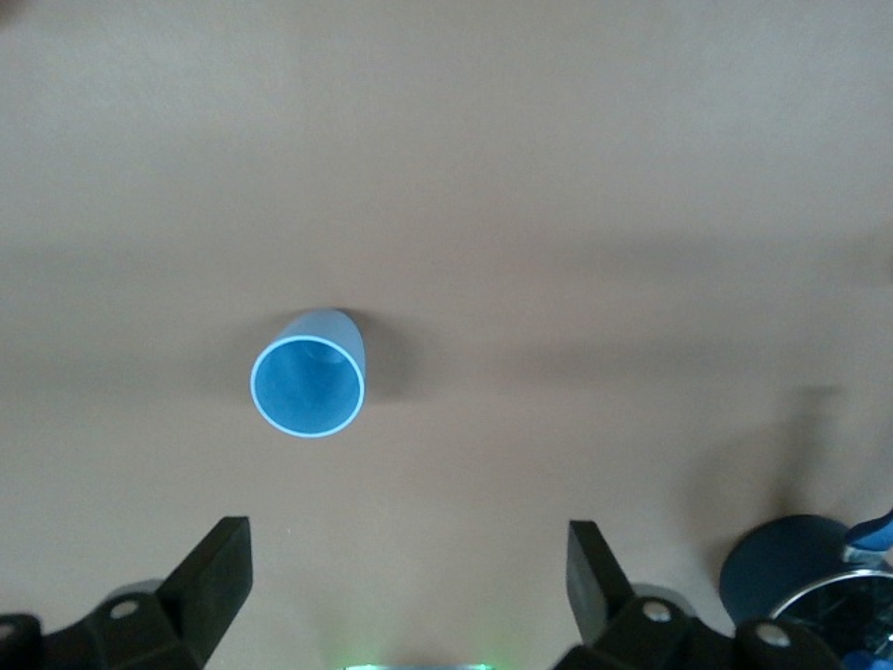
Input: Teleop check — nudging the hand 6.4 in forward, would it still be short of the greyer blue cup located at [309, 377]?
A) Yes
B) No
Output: A
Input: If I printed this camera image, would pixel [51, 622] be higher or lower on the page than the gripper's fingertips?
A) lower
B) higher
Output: A
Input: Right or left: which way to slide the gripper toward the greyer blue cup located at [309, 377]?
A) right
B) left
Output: B
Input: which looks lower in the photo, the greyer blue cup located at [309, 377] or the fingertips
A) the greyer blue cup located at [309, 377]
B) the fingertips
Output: B
